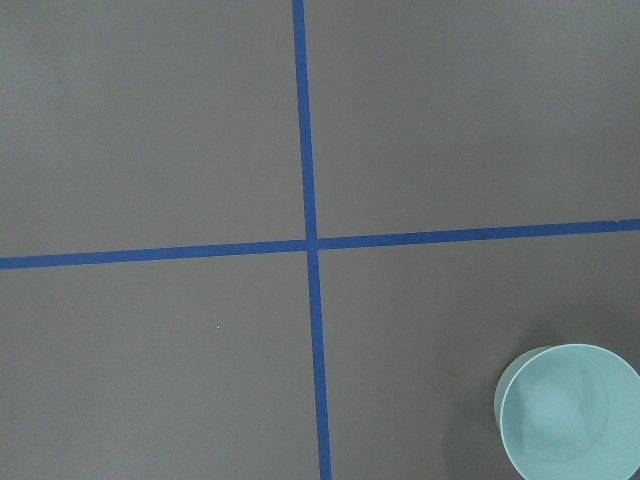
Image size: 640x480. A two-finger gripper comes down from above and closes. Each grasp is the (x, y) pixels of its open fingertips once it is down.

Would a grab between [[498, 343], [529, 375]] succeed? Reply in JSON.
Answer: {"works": true}

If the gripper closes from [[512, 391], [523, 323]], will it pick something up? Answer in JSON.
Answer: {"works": false, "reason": "slips"}

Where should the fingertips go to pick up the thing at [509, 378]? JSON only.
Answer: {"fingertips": [[496, 351], [525, 375]]}

